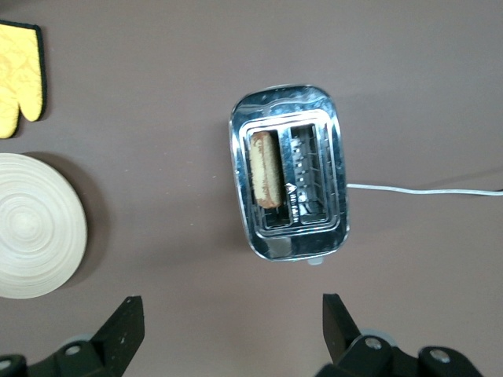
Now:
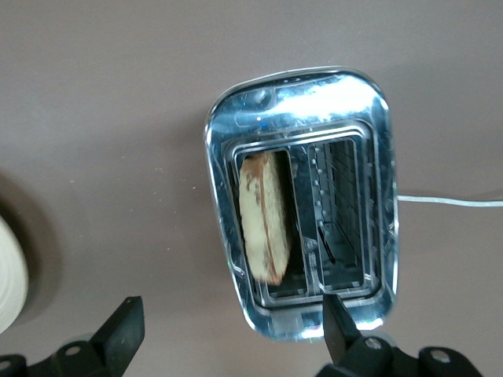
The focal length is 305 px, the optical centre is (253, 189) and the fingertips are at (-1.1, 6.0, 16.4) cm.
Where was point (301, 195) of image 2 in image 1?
[285, 156]
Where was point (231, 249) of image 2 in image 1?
[242, 191]
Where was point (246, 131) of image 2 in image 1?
[254, 117]
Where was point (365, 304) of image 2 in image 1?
[327, 231]
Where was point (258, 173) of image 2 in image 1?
[260, 137]
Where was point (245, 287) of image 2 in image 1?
[251, 219]
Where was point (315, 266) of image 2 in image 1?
[295, 202]
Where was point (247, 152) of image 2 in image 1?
[254, 131]
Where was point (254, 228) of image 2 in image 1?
[258, 166]
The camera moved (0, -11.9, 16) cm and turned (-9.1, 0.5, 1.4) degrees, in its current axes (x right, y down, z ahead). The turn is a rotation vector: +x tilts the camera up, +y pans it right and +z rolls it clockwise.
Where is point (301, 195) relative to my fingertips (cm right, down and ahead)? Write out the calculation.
Same point in image 1: (285, 156)
Lens distortion: small
Without the rotation = (285, 156) rotated by (9.1, -0.5, -1.4) degrees = (282, 105)
Shift in y = 105 − 195 = -90 px
Pixels from centre = 105 − 189 = -84 px
Depth = (focal length × move down − pixels from centre × move ahead) / shift = (305 × (-11.9) − (-84) × 16) / (-90) = (-3629.5 − (-1344)) / (-90) = -2285.5 / (-90) = 25.4 cm
Right of the camera = (x − centre x) × depth / focal length = (301 − 253) × 25.4 / 305 = 4.0 cm
Down from the camera = (y − centre y) × depth / focal length = (195 − 189) × 25.4 / 305 = 0.5 cm
From the fingertips = (right, down, depth) − fingertips = (4.0, 0.5, 25.4) − (-1.1, 6.0, 16.4) = (5.1, -5.5, 9.0) cm
Is that point where the fingertips would close? no
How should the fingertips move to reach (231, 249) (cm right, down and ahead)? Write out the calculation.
Same point in image 1: (242, 191)
Lens distortion: small
Without the rotation = (242, 191) rotated by (9.1, -0.5, -1.4) degrees = (239, 142)
Shift in y = 142 − 249 = -107 px
Pixels from centre = 142 − 189 = -47 px
Depth = (focal length × move down − pixels from centre × move ahead) / shift = (305 × (-11.9) − (-47) × 16) / (-107) = (-3629.5 − (-752)) / (-107) = -2877.5 / (-107) = 26.9 cm
Right of the camera = (x − centre x) × depth / focal length = (231 − 253) × 26.9 / 305 = -1.9 cm
Down from the camera = (y − centre y) × depth / focal length = (249 − 189) × 26.9 / 305 = 5.3 cm
From the fingertips = (right, down, depth) − fingertips = (-1.9, 5.3, 26.9) − (-1.1, 6.0, 16.4) = (-0.8, -0.7, 10.5) cm
Is that point where the fingertips would close? no
